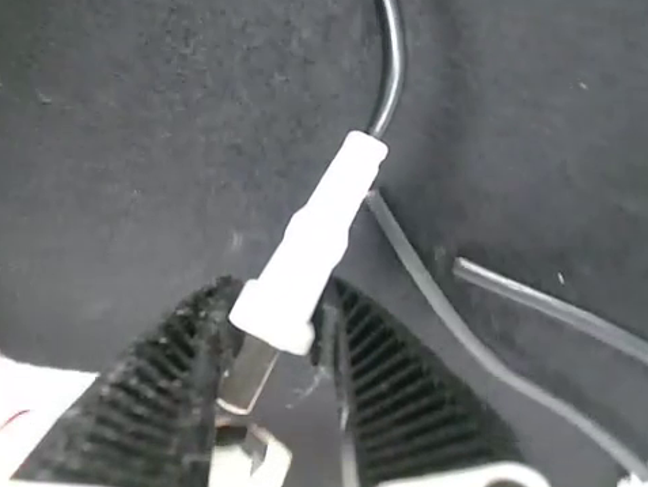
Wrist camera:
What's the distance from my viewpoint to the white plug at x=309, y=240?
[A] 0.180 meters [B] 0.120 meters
B

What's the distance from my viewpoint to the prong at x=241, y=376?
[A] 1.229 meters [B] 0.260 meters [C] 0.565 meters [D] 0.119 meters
D

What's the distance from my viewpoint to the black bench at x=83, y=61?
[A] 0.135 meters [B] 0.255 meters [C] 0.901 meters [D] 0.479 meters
A

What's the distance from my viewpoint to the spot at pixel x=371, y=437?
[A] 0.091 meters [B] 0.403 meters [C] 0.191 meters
A

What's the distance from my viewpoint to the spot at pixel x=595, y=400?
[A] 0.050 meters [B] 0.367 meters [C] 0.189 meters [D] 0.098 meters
C

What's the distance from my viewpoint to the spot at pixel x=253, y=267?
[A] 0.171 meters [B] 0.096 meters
A

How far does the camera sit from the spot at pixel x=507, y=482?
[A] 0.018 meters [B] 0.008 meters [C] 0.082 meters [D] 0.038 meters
C

